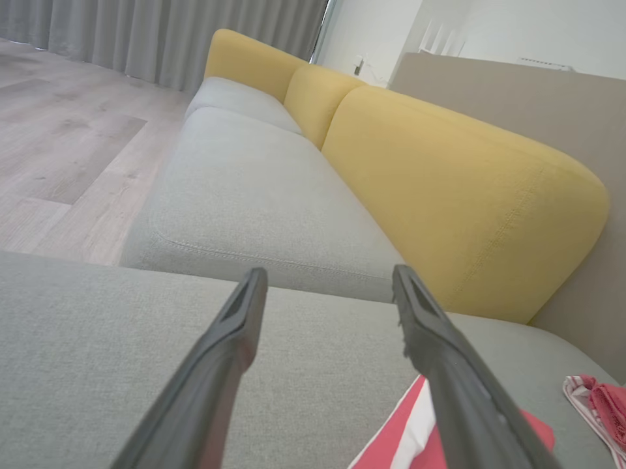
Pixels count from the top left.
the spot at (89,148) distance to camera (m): 1.5
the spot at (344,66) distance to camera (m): 2.4
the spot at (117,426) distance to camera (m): 0.2
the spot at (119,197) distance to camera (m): 1.2
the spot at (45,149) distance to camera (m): 1.3
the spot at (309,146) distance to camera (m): 1.4
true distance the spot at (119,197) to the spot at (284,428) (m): 1.2
